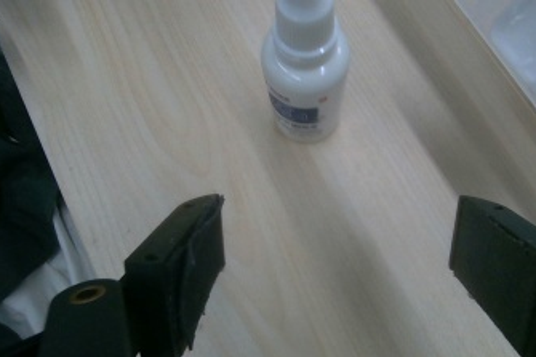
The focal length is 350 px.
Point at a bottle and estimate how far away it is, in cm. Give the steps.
Position in the image: (304, 79)
Edges: (263, 71), (346, 71)
Span in pixels = 346 - 263 = 83 px
True span ≈ 3.0 cm
Distance = focal length * true span / span in pixels = 350 * 3.0 / 83 = 12.7 cm
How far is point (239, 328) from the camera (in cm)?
14.8
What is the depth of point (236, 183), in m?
0.161
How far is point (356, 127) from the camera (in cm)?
16.5
